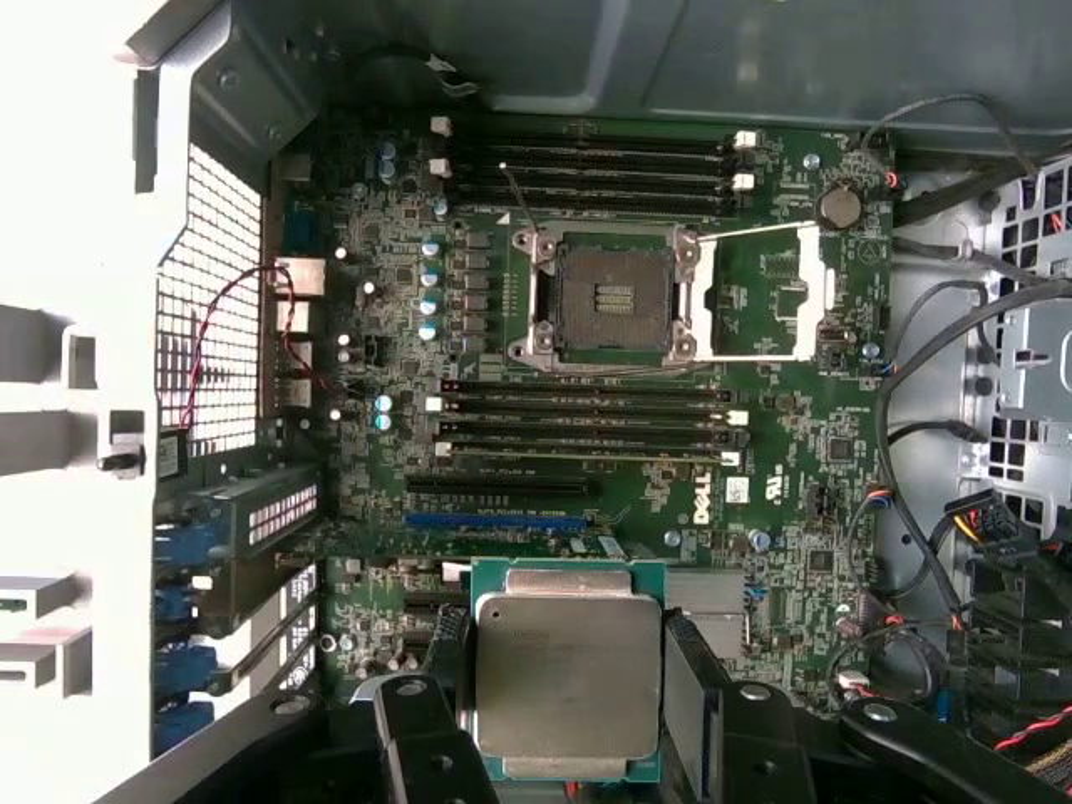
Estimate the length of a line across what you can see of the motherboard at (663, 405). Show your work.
True size: about 29.4 cm
Opposite edges: (288, 404), (869, 406)
Apparent size = sqrt((869 - 288)^2 + (406 - 404)^2) = 581 px
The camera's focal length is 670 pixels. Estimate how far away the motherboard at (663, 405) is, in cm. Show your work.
Distance = focal length * true size / apparent size = 670 * 29.4 / 581 = 33.9 cm
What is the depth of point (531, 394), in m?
0.336
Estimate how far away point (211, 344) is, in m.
0.252
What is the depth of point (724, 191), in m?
0.332
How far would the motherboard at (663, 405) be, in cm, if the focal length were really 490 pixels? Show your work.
Distance = focal length * true size / apparent size = 490 * 29.4 / 581 = 24.8 cm
